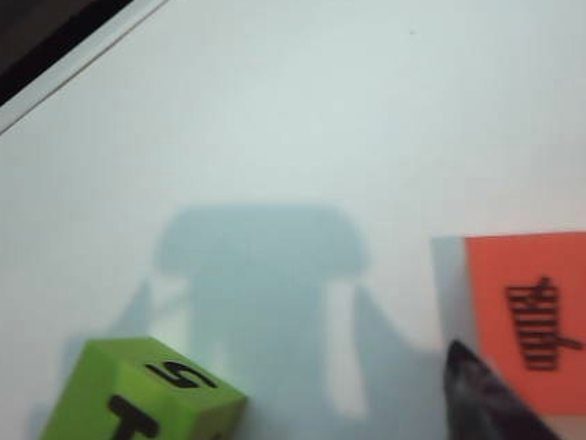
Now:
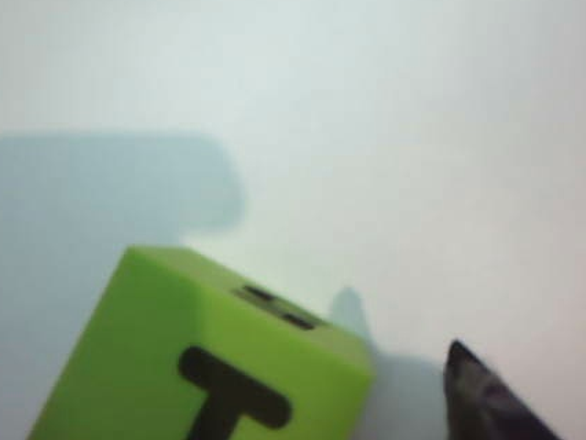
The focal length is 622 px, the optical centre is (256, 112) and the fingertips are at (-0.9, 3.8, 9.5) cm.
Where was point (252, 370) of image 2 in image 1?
[142, 408]
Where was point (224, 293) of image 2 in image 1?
[136, 368]
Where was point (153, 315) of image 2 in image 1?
[95, 378]
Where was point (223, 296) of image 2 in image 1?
[132, 370]
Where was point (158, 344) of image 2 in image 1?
[95, 394]
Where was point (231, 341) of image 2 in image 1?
[133, 393]
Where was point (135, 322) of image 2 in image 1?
[87, 381]
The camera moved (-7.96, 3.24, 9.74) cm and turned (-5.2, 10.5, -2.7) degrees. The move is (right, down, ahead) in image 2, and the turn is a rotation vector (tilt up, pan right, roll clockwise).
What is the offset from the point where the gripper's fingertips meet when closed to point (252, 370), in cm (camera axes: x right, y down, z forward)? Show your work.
Match in image 1: (142, 408)
Lens distortion: small
With the camera's turn undone = (142, 408) rotated by (5.2, -10.5, 2.7) degrees = (13, 347)
Parallax in x = 13 - 252 = -239 px
Pixels from centre = 13 - 256 = -243 px
Depth = (focal length * move right - pixels from centre * move ahead) / parallax = (622 * (-7.96) - (-243) * 9.74) / (-239) = (-4951.12 - (-2366.82)) / (-239) = -2584.3 / (-239) = 10.8 cm
Right of the camera = (x - centre x) * depth / focal length = (252 - 256) * 10.8 / 622 = -0.1 cm
Down from the camera = (y - centre y) * depth / focal length = (370 - 112) * 10.8 / 622 = 4.5 cm
From the fingertips = (right, down, depth) - fingertips = (-0.1, 4.5, 10.8) - (-0.9, 3.8, 9.5) = (0.8, 0.7, 1.3) cm
Between the fingers? maybe
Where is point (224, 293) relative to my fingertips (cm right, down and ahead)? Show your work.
Match in image 1: (136, 368)
Lens distortion: small
With the camera's turn undone = (136, 368) rotated by (5.2, -10.5, 2.7) degrees = (7, 307)
Parallax in x = 7 - 224 = -217 px
Pixels from centre = 7 - 256 = -249 px
Depth = (focal length * move right - pixels from centre * move ahead) / parallax = (622 * (-7.96) - (-249) * 9.74) / (-217) = (-4951.12 - (-2425.26)) / (-217) = -2525.86 / (-217) = 11.6 cm
Right of the camera = (x - centre x) * depth / focal length = (224 - 256) * 11.6 / 622 = -0.6 cm
Down from the camera = (y - centre y) * depth / focal length = (293 - 112) * 11.6 / 622 = 3.4 cm
From the fingertips = (right, down, depth) - fingertips = (-0.6, 3.4, 11.6) - (-0.9, 3.8, 9.5) = (0.3, -0.4, 2.1) cm
Between the fingers? no
